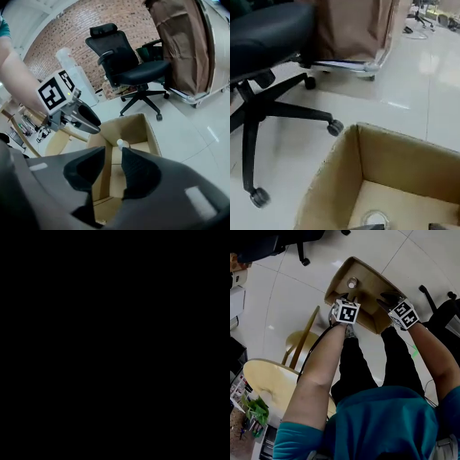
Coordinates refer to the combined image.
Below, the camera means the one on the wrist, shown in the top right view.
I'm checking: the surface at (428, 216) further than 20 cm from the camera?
yep
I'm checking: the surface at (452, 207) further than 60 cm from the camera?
nope
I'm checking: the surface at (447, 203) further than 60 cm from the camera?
nope
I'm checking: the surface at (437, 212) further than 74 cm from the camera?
nope
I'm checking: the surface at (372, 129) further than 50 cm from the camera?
nope
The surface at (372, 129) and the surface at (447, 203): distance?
Roughly 349 mm.
